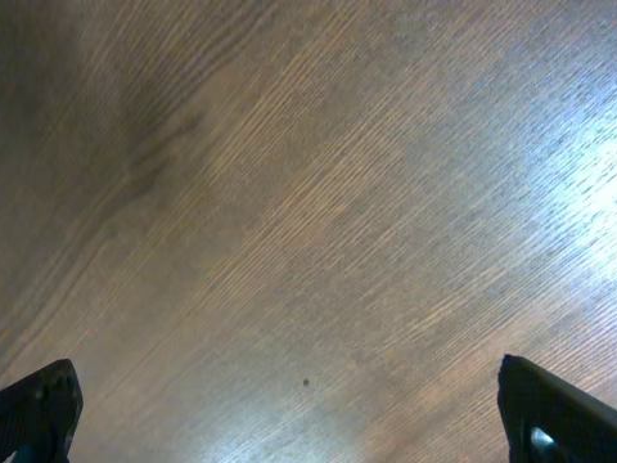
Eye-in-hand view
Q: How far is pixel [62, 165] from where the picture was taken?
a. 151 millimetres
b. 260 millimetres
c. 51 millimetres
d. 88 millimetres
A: b
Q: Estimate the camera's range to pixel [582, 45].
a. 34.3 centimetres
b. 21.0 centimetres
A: b
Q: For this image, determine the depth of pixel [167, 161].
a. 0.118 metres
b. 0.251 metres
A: b
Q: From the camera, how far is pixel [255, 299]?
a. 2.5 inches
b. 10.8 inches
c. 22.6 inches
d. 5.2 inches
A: b
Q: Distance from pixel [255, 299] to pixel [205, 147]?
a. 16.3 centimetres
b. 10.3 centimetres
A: b
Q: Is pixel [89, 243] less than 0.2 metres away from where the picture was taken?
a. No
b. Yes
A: a
